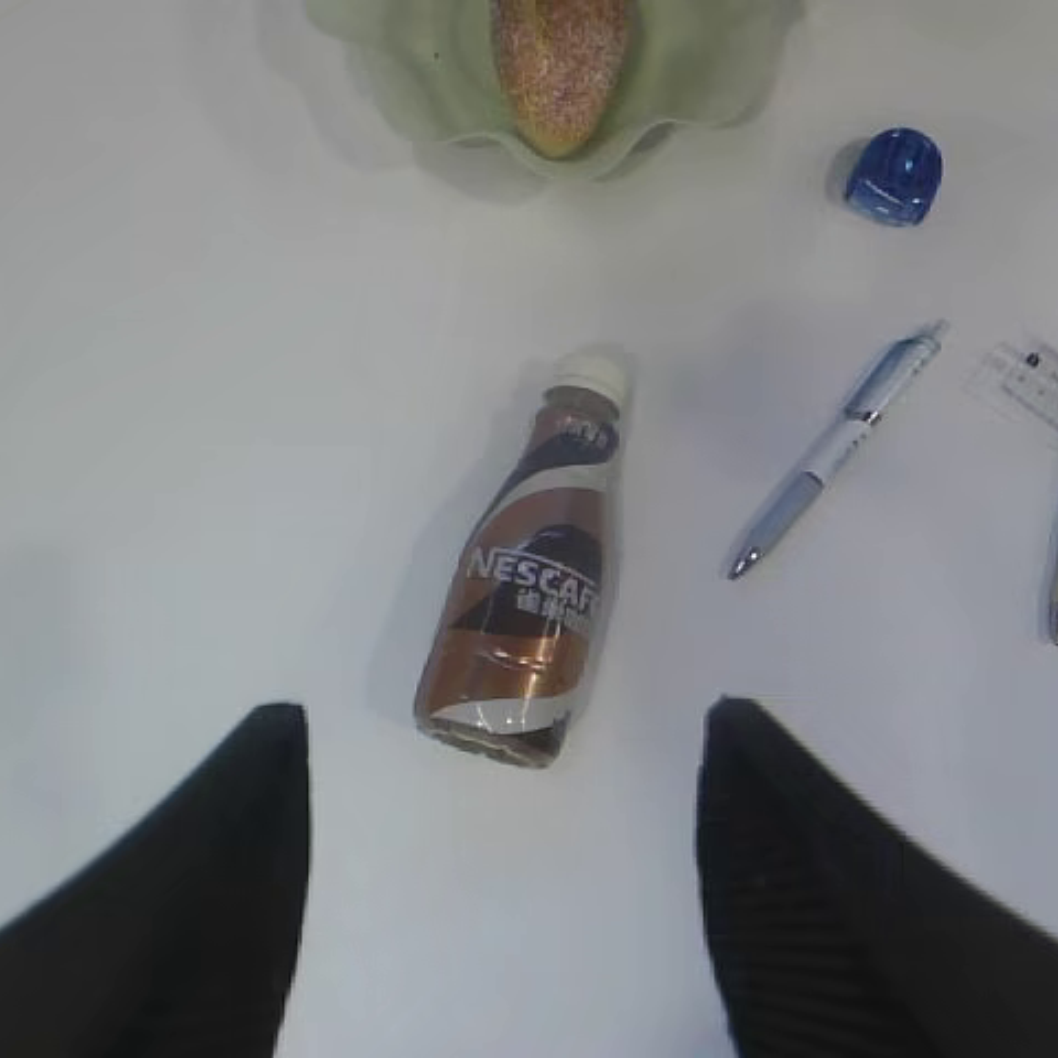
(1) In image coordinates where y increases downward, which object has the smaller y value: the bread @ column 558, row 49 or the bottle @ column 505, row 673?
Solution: the bread
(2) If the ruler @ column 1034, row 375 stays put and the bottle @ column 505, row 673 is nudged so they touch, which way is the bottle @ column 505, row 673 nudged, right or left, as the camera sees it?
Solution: right
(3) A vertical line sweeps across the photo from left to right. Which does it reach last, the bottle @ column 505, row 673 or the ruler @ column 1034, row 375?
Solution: the ruler
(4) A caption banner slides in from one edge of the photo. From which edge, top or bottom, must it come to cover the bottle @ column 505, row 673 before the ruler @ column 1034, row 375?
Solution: bottom
